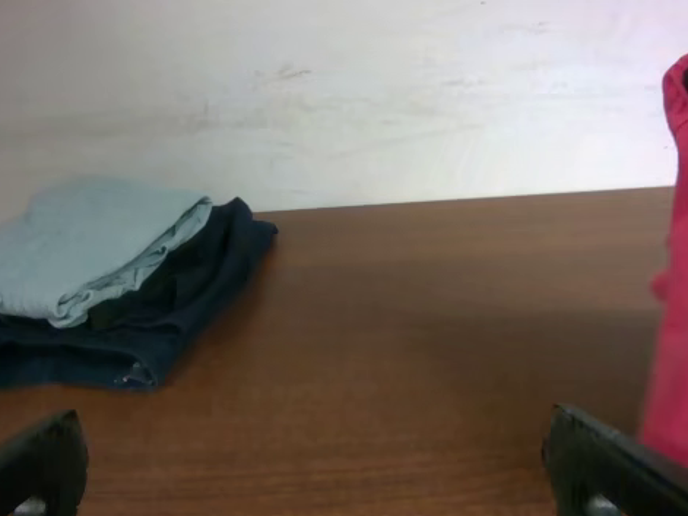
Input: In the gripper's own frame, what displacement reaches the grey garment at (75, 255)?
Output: Left by 21.1 cm, then down by 10.2 cm, then forward by 30.1 cm
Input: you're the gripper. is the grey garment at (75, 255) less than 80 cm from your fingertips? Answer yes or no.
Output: Yes
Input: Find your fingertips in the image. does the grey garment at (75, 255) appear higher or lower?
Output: Higher
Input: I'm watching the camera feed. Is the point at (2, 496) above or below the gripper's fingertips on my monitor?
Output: Below
